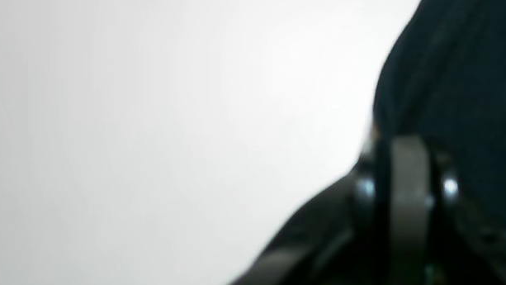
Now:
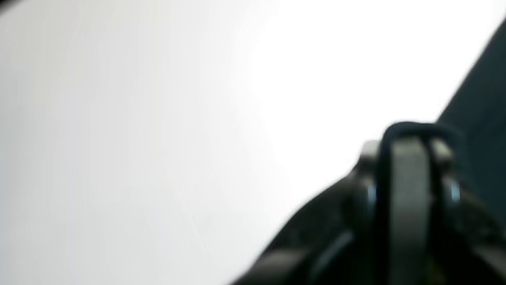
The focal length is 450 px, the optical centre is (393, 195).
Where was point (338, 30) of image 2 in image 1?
out of view
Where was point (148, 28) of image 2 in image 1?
out of view
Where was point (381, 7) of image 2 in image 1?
out of view
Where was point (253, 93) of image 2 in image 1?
out of view
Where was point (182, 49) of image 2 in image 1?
out of view
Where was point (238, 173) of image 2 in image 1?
out of view
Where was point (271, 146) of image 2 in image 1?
out of view
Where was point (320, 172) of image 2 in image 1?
out of view
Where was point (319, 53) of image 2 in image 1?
out of view
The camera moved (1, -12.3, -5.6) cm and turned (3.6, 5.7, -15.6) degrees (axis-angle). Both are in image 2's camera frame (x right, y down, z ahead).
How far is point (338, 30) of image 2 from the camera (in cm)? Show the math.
Same point in image 1: out of view, so can't triangulate
Depth by eye: about 25.6 cm
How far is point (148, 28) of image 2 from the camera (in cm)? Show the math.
Same point in image 1: out of view, so can't triangulate
Depth by eye: about 23.4 cm
